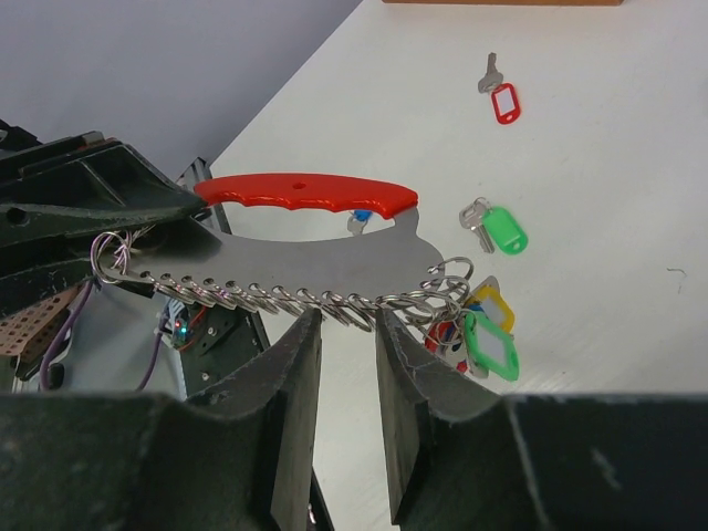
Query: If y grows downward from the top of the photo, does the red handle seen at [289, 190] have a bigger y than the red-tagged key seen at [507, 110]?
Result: yes
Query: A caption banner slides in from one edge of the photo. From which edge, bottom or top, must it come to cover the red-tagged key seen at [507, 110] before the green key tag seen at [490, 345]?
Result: top
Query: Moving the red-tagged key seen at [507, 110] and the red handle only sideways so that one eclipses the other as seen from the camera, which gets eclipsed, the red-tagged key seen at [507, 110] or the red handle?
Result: the red-tagged key
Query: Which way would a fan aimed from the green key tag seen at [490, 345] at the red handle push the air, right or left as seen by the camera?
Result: left
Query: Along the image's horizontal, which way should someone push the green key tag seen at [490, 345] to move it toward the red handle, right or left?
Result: left
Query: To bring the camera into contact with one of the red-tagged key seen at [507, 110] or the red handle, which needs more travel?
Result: the red-tagged key
